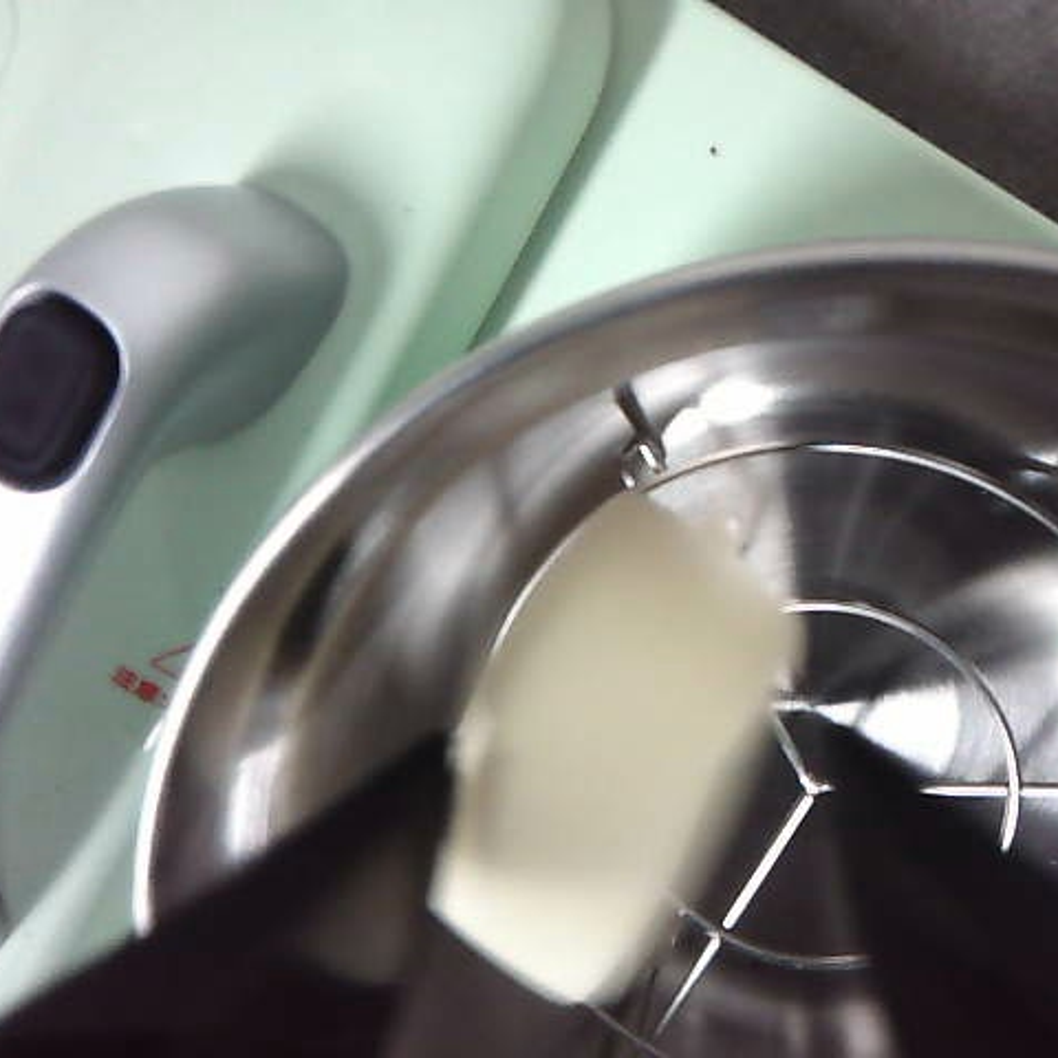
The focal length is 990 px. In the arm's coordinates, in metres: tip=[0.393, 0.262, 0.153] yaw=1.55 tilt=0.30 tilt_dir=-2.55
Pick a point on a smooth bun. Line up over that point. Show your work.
Smooth bun: pixel (609, 752)
Spot straight below the gripper: (644, 764)
Offset right in the picture: about -0.002 m
Offset up in the picture: about 0.005 m
Picture right, in the arm's axes = (cos(yaw), sin(yaw)) = (cos(1.55), sin(1.55)) = (0.021, 1.000)
Picture up, in the arm's axes = (-sin(yaw), cos(yaw)) = (-1.000, 0.021)
Move = offset right * picture right + offset up * picture up = -0.002 * (0.021, 1.000) + 0.005 * (-1.000, 0.021) = (-0.005, -0.002) m
Goal = tip + move = (0.393, 0.262) + (-0.005, -0.002) = (0.388, 0.260) m
Length of the move = sqrt((-0.005)^2 + (-0.002)^2) = 0.005 m
Already lined up (within 0.02 m)? 0.005 < 0.02, so yes
